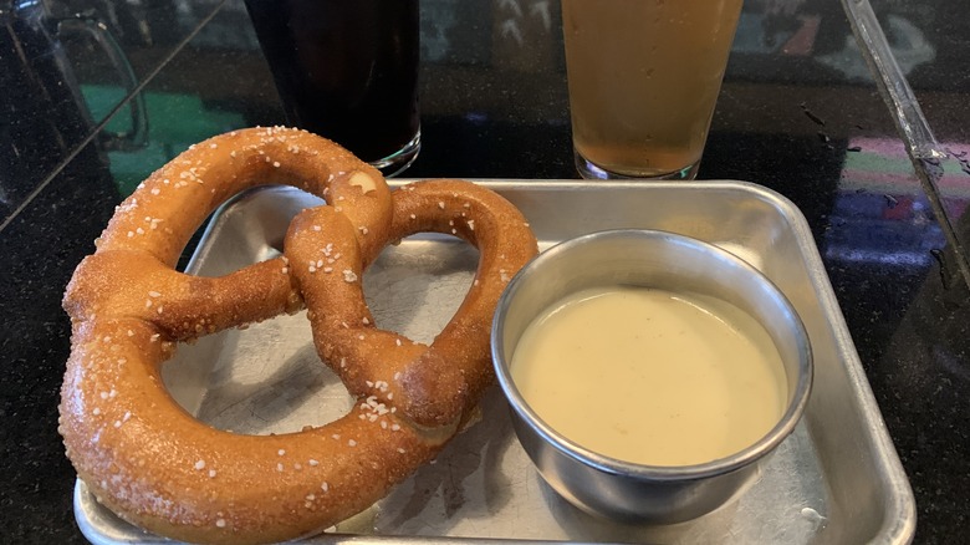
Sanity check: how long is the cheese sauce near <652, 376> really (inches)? That's around 2.9 in.
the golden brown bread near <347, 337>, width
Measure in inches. My estimate is 5.3 in.
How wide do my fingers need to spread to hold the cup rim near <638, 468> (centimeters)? My estimate is 7.5 cm.
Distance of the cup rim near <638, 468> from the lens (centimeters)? The camera is 24.1 cm from the cup rim near <638, 468>.
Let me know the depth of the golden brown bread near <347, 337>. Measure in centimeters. Around 28.5 cm.
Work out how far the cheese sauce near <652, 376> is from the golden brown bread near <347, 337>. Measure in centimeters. Best guess: 8.2 cm.
